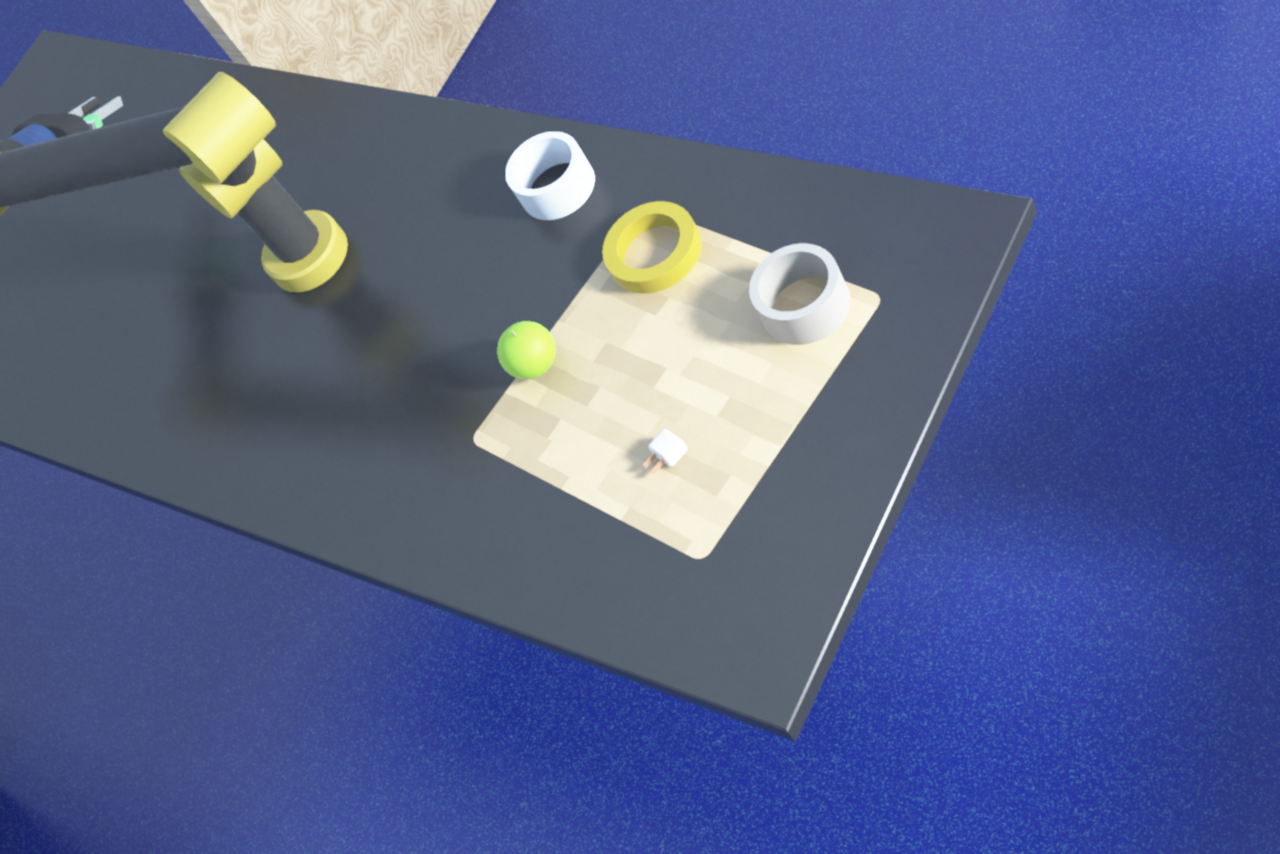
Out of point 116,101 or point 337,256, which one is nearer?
point 337,256

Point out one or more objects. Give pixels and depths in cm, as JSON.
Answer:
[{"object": "plug", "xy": [665, 450], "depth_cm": 176.6}]

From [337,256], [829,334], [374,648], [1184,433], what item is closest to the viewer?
[829,334]

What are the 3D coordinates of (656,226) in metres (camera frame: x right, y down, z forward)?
(0.019, -0.229, 1.955)

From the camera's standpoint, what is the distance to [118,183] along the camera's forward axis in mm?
2354

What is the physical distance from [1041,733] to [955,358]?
79.6cm

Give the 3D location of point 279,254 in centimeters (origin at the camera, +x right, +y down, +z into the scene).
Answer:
(-43.9, -21.0, 208.3)

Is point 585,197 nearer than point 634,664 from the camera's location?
No

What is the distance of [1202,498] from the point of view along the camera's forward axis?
2399mm

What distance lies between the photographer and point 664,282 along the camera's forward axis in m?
1.89

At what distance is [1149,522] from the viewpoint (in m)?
2.41

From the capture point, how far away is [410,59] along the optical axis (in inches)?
130.88

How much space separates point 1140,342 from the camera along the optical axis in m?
2.56

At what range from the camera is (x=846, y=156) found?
2.95m

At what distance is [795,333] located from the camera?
1.78 metres

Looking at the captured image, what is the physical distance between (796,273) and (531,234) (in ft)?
1.17

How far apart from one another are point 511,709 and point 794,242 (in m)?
1.06

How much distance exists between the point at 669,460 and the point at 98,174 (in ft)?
2.36
